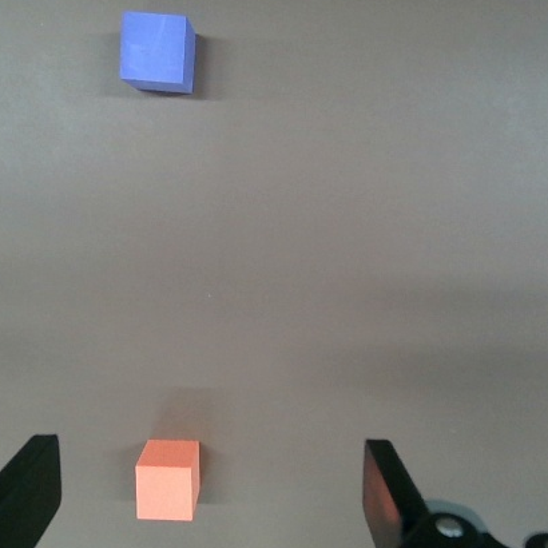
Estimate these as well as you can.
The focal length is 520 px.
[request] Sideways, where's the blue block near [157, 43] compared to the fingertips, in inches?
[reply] About 2.8 in left, I think.
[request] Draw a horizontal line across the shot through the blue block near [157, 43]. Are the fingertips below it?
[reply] Yes.
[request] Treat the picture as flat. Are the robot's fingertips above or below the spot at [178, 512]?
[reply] The robot's fingertips appear above the spot at [178, 512] in the picture.
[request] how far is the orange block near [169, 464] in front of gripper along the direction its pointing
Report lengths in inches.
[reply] It's 14.3 in.
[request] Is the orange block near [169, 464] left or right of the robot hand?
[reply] Left for the orange block near [169, 464].
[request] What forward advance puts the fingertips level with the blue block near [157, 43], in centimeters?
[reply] 33.4 cm or so.
